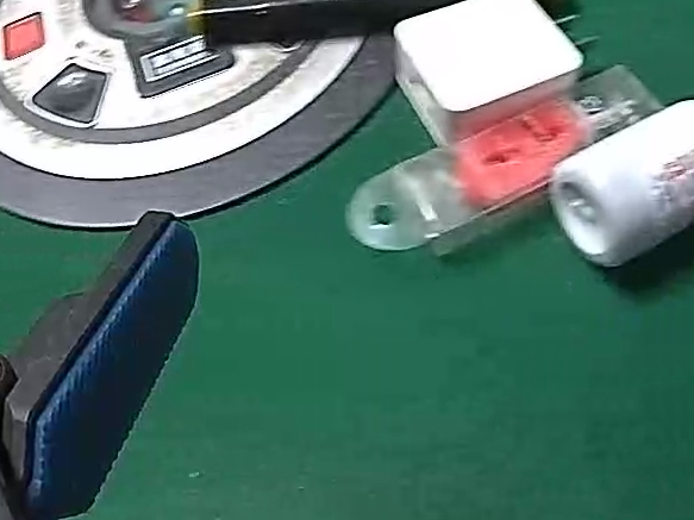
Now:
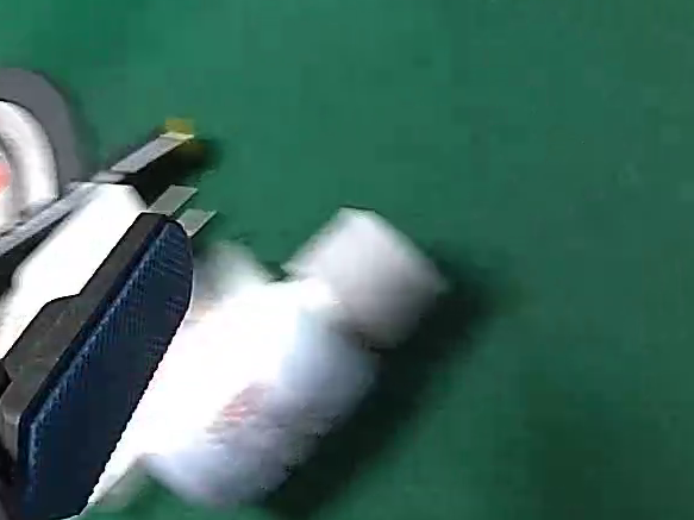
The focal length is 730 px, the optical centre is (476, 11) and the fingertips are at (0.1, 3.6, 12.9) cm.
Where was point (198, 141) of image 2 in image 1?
out of view
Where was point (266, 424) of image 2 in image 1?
[689, 186]
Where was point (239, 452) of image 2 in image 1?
[667, 202]
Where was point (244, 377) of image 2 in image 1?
[688, 146]
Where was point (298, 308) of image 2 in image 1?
out of view
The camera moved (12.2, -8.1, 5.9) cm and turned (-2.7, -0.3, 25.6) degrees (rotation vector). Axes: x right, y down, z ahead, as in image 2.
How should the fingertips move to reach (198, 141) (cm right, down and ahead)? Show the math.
In image 1: out of view, so can't triangulate
Depth ≈ 23.4 cm
Right of the camera ≈ -9.5 cm
Down from the camera ≈ 4.4 cm
From the fingertips = (right, down, depth) − fingertips = (-9.5, 4.4, 23.4) − (0.1, 3.6, 12.9) = (-9.6, 0.8, 10.5) cm
If I closed now, would that point be between the fingertips? no
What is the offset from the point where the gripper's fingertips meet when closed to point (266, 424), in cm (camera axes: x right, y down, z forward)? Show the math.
In image 1: (689, 186)
Lens distortion: too large to triangulate
Depth ≈ 13.9 cm
Right of the camera ≈ -4.7 cm
Down from the camera ≈ 9.2 cm
From the fingertips = (right, down, depth) − fingertips = (-4.7, 9.2, 13.9) − (0.1, 3.6, 12.9) = (-4.8, 5.6, 1.0) cm
If I closed now, would that point be between the fingertips? no
